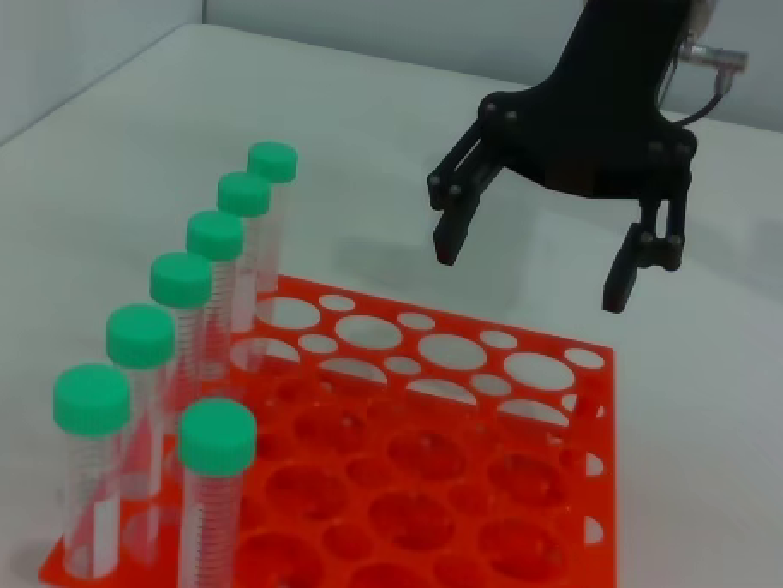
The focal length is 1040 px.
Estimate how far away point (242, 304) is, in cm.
41.9
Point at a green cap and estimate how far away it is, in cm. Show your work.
Position in the image: (218, 441)
Edge pixels: (218, 400), (218, 477)
Size in pixels = 477 - 400 = 77 px
True size ≈ 2.1 cm
Depth = focal length * true size / size in pixels = 1040 * 2.1 / 77 = 28.4 cm
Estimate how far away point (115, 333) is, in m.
0.307
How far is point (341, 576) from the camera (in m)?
0.320
